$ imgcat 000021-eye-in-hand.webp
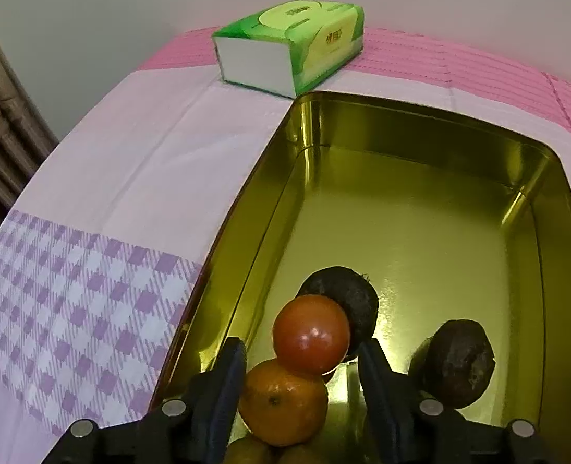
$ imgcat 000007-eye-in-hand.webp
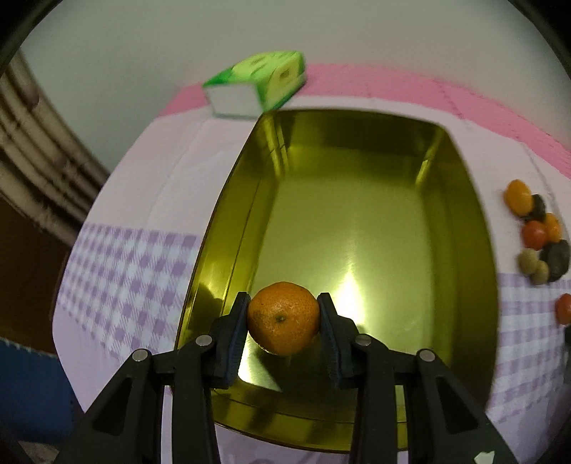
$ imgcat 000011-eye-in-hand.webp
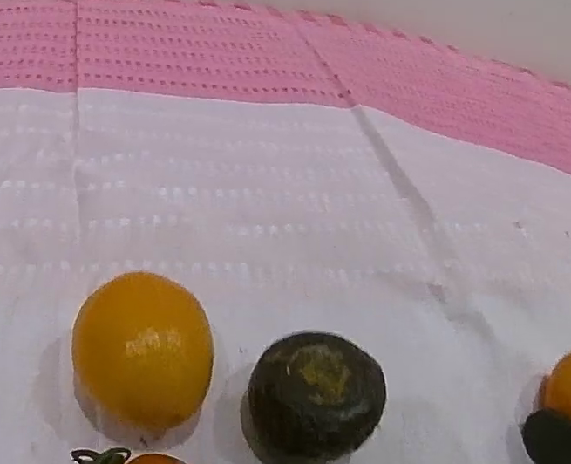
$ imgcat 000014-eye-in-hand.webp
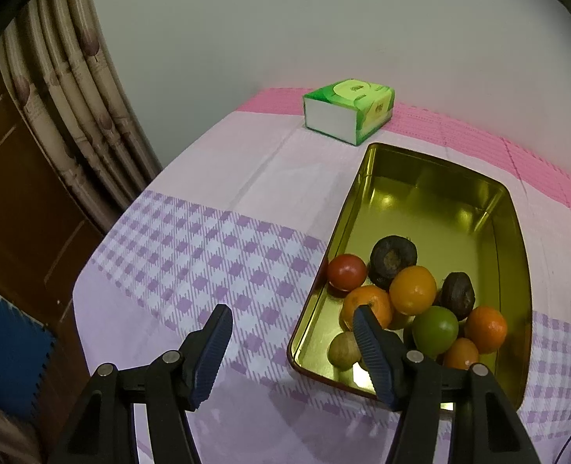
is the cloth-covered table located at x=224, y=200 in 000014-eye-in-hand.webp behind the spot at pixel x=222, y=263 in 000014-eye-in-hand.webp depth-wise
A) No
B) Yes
B

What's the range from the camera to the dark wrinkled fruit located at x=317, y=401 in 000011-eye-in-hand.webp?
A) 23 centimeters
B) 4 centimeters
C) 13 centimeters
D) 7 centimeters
C

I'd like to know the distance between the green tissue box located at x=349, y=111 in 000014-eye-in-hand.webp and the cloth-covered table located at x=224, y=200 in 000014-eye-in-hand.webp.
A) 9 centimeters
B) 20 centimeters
B

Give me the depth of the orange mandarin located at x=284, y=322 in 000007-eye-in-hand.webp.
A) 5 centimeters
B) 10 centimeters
B

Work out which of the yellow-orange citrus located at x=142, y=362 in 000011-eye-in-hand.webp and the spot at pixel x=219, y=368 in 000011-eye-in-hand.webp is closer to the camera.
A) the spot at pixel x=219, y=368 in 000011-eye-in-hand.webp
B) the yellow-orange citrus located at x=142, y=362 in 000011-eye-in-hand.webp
B

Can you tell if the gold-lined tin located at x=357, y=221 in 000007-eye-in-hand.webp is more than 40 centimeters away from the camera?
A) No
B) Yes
A

